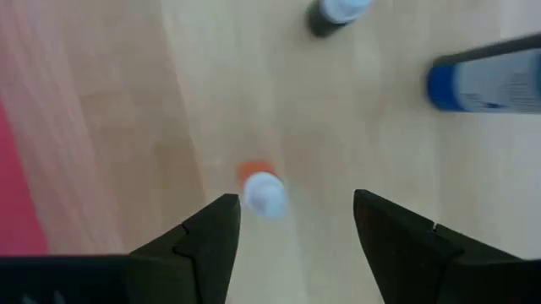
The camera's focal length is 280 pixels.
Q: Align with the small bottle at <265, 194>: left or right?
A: left
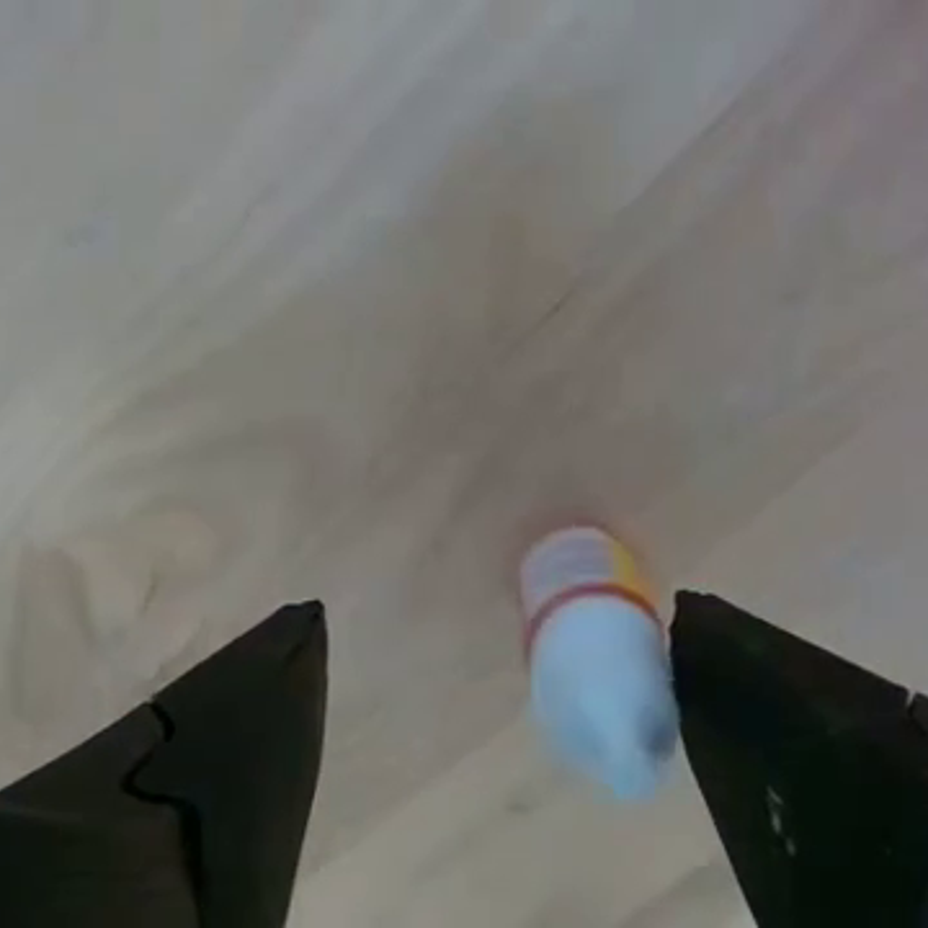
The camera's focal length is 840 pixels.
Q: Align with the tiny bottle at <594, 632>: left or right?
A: right
